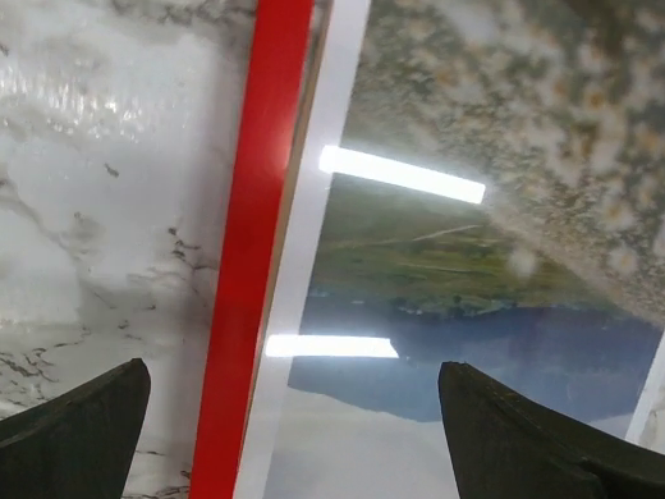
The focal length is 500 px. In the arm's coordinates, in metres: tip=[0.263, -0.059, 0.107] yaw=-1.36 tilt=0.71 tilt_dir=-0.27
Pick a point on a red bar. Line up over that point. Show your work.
Red bar: pixel (281, 22)
Going straight down, the gripper lands at: (233, 310)
Error right in the image ≈ 0.025 m
Error up in the image ≈ 0.120 m
Image right, in the arm's axes = (cos(yaw), sin(yaw)) = (cos(-1.36), sin(-1.36)) = (0.209, -0.978)
Image up, in the arm's axes = (-sin(yaw), cos(yaw)) = (0.978, 0.209)
Move = error right · image right + error up · image up = 0.025 · (0.209, -0.978) + 0.120 · (0.978, 0.209) = (0.123, 0.001) m
New position = tip + move = (0.263, -0.059) + (0.123, 0.001) = (0.386, -0.058) m
Length of the move = √(0.123² + 0.001²) = 0.123 m
Lined up before moving (within 0.02 m)? 0.123 ≥ 0.02, so no
